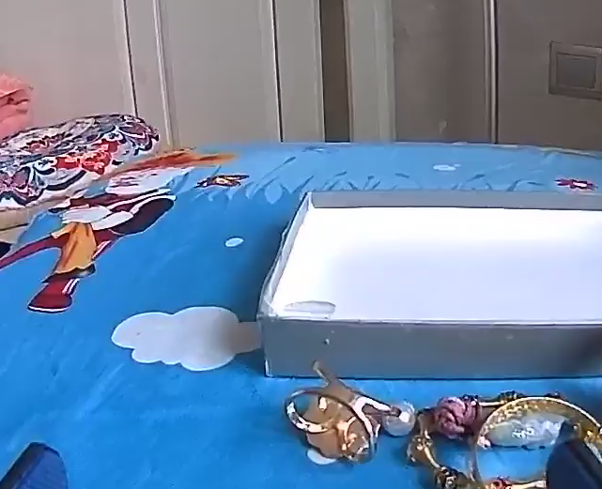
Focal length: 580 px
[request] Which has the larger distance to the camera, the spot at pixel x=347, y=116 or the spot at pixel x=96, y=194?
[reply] the spot at pixel x=347, y=116
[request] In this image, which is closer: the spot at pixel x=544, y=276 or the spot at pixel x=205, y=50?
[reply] the spot at pixel x=544, y=276
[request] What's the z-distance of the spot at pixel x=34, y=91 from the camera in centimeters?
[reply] ~120.5 centimeters
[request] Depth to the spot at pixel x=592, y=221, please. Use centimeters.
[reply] ~37.4 centimeters
